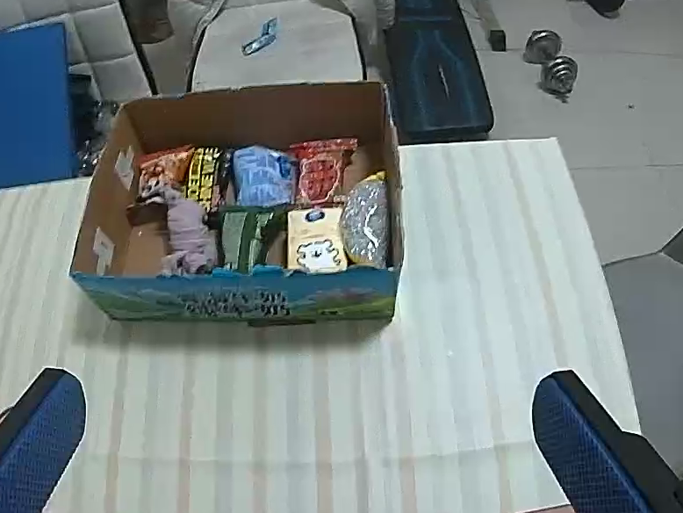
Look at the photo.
Tell me: right or left, which way does the cardboard box at (118, 258) have to move to be centred across the width of the photo?
right

Is the cardboard box at (118, 258) skinnier than 56 cm?
yes

